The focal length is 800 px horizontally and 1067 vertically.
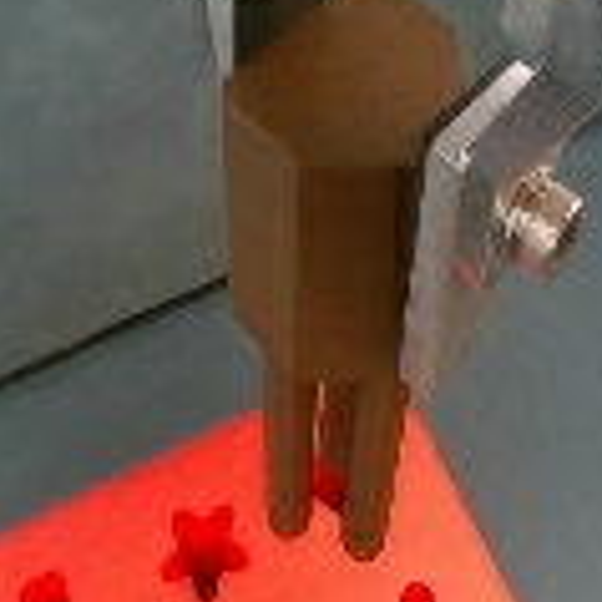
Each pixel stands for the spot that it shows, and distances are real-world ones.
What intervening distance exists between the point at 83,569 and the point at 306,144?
0.824ft

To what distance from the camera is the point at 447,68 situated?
13.7 centimetres

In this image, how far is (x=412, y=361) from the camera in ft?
0.413

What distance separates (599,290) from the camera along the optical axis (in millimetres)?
496

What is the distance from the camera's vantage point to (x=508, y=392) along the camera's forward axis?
1.490 feet

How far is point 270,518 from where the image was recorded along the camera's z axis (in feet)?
0.622

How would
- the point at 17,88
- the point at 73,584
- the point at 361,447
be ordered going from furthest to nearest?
1. the point at 17,88
2. the point at 73,584
3. the point at 361,447

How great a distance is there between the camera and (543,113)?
0.372 ft

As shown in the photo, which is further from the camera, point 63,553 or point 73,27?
point 73,27

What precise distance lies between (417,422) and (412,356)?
0.846ft

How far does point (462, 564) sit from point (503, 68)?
25.2 cm

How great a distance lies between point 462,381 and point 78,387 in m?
0.218

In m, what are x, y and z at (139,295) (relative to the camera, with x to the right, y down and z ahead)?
(-0.093, -0.001, 0.458)

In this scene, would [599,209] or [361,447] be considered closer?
[361,447]

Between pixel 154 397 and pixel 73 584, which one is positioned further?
pixel 154 397

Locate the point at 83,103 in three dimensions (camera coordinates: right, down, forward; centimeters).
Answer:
(-11.8, -8.0, 44.2)

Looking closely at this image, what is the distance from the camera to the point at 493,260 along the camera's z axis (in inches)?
4.41

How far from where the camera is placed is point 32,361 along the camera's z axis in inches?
17.31

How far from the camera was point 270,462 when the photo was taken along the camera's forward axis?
177 millimetres

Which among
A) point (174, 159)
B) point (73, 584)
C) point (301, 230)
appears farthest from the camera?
point (174, 159)

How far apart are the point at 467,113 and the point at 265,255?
1.62 inches

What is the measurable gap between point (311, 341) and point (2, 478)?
0.318 meters

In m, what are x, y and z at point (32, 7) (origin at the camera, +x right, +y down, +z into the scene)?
(-0.141, -0.115, 0.430)
